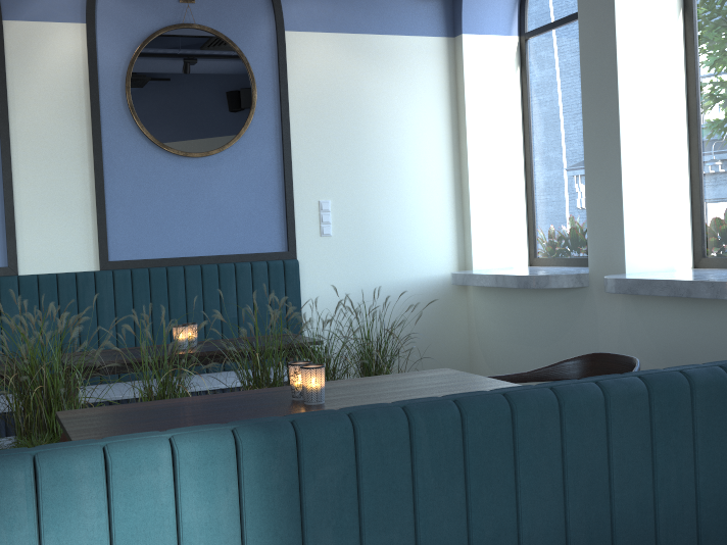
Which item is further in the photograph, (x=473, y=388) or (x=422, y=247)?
(x=422, y=247)

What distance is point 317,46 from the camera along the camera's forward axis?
20.1 ft

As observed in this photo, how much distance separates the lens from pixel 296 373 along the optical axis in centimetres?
290

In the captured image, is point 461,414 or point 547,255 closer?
point 461,414

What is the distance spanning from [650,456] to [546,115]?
4838 millimetres

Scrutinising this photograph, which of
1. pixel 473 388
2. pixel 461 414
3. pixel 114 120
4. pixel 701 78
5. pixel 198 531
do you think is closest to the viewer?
pixel 198 531

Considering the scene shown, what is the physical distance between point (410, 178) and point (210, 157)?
4.77 ft

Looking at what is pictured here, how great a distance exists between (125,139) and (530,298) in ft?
9.09

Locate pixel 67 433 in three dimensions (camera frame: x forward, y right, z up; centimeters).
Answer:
(254, -84, -46)

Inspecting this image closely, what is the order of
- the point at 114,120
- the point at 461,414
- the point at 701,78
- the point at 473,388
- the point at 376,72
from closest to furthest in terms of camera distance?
the point at 461,414 → the point at 473,388 → the point at 701,78 → the point at 114,120 → the point at 376,72

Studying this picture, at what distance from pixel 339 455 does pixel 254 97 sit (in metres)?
4.61

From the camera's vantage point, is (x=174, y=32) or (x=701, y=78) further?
(x=174, y=32)

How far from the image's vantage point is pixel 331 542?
160cm

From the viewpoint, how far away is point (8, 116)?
5.30m

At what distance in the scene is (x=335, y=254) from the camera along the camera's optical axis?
6.20 metres

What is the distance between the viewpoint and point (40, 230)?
541cm

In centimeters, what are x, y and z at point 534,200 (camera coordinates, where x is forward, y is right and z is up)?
(664, 124, 52)

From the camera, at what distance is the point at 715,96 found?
5046 millimetres

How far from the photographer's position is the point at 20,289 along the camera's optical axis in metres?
5.30

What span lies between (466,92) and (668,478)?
488 centimetres

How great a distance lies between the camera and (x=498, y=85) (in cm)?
659

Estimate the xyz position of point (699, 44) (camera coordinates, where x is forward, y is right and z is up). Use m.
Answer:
(5.12, 1.87, 1.27)

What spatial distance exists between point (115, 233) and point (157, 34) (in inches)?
50.7
